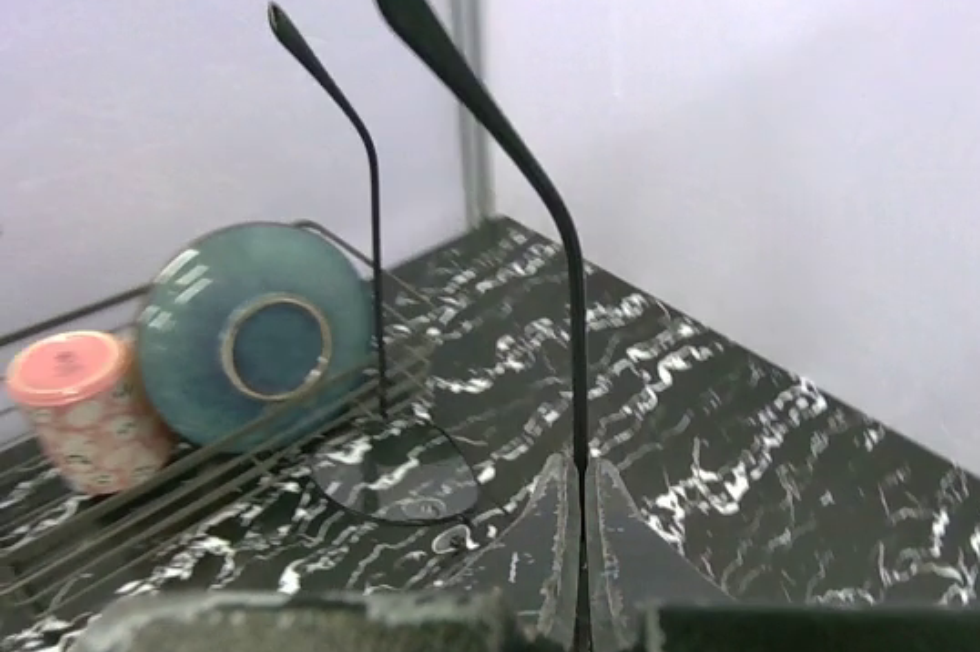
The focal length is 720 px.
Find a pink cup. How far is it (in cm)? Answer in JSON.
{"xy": [73, 414], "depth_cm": 55.6}
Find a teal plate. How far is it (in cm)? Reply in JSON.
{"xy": [255, 336], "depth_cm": 61.6}
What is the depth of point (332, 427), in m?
0.704
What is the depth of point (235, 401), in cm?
62.1
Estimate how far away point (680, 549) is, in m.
0.626
